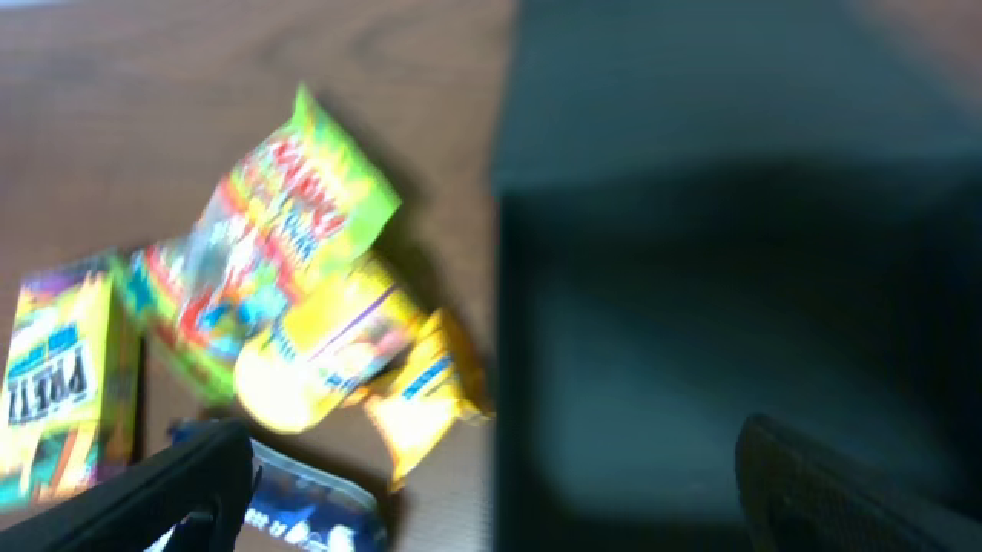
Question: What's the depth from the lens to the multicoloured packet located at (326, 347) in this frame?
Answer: 24.9 centimeters.

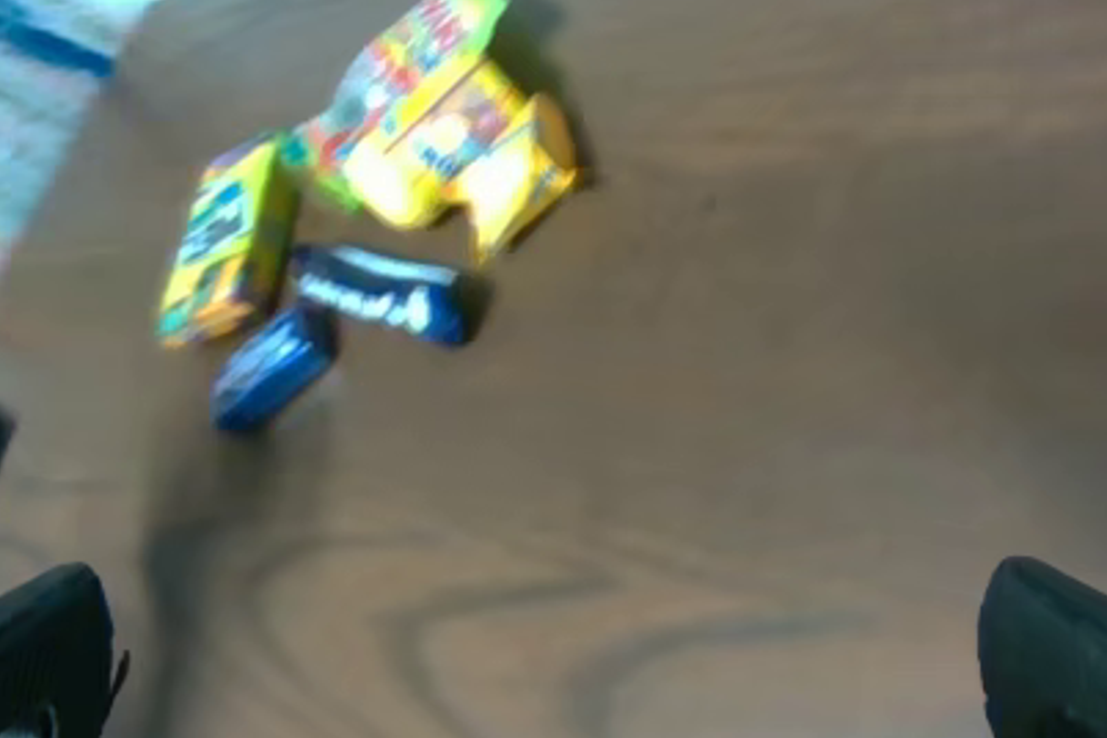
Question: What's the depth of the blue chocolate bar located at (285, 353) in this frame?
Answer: 48.0 centimeters.

